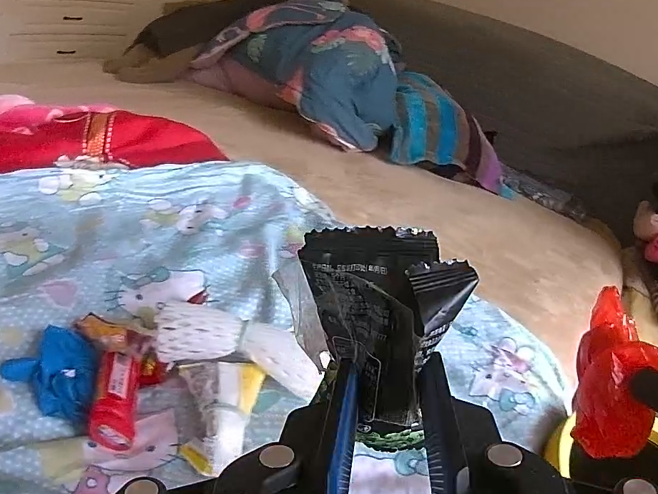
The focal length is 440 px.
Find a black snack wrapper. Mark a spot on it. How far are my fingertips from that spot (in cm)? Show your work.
Where the fingertips would meet: pixel (382, 384), depth ≈ 13.1 cm
Black snack wrapper: pixel (385, 296), depth ≈ 10.6 cm
Ahead = object depth - fingertip depth = 10.6 - 13.1 = -2.5 cm
Right of the fingertips ≈ 0.1 cm
Down from the fingertips ≈ -2.8 cm
Straight-line distance = √(ahead² + right² + down²) = √((-2.5)² + 0.1² + (-2.8)²) = 3.8 cm
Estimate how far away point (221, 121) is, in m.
1.077
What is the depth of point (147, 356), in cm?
27.7
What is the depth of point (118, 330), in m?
0.268
